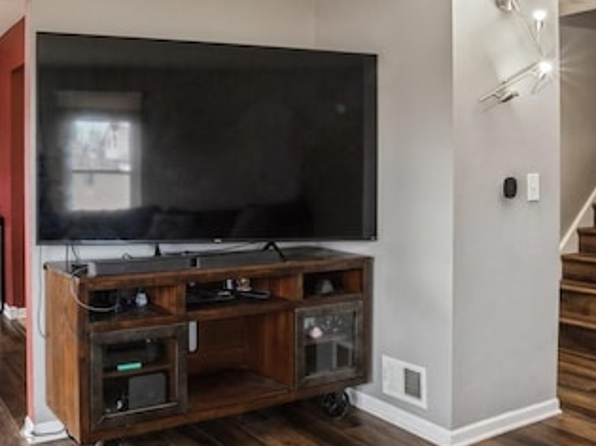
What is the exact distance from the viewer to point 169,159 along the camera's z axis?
2.98 meters

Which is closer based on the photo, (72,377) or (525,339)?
(72,377)

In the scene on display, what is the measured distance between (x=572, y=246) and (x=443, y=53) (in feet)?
10.9

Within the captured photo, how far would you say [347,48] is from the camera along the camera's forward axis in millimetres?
3638

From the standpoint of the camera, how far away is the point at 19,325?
527cm

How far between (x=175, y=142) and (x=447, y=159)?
1.23 metres

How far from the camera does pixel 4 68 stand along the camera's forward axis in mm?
5637

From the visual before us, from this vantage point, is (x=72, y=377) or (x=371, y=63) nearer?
(x=72, y=377)

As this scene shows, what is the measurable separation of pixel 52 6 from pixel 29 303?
1.37m

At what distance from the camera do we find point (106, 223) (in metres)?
2.88

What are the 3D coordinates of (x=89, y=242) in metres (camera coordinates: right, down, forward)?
(-0.91, 0.09, 2.85)

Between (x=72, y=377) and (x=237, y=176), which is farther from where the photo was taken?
(x=237, y=176)

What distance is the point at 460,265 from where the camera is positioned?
10.3ft

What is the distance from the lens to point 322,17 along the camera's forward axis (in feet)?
12.5

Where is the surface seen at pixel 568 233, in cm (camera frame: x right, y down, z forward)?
(225, 9, 584)

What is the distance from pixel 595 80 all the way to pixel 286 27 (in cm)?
360

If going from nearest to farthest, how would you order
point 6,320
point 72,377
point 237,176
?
point 72,377 → point 237,176 → point 6,320

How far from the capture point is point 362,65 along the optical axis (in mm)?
3387

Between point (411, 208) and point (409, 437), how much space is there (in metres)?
1.09

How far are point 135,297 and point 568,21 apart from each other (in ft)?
15.8

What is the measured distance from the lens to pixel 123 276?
2.71 m

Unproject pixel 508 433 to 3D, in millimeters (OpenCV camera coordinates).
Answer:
(1003, 1018, 3341)

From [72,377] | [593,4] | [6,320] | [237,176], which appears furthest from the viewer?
[6,320]
